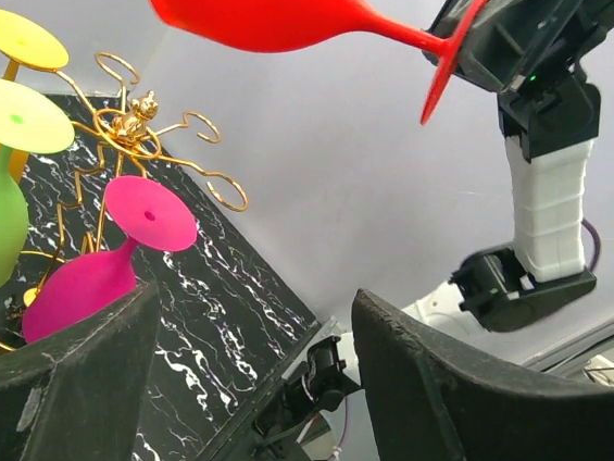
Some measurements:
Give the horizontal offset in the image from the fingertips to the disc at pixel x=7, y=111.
17.2 centimeters left
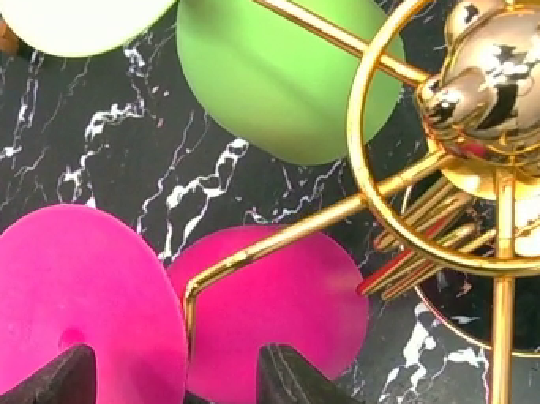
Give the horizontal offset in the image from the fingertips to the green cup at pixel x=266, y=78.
3.0 centimeters right
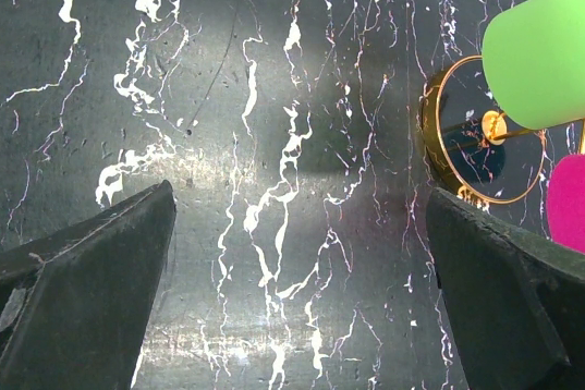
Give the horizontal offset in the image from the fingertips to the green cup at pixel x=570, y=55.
14.1 centimeters right
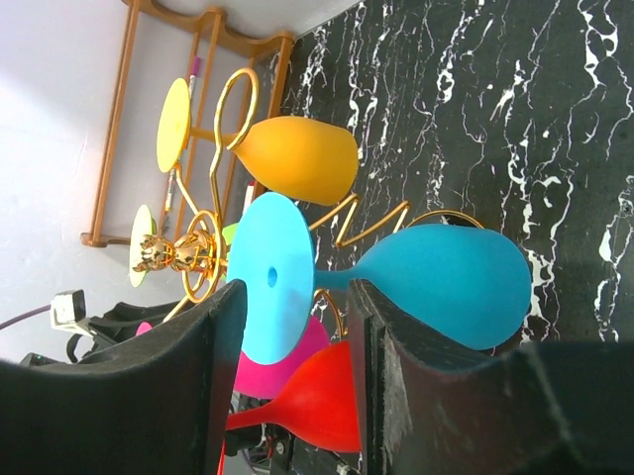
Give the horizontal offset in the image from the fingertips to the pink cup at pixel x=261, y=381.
4.3 centimeters left
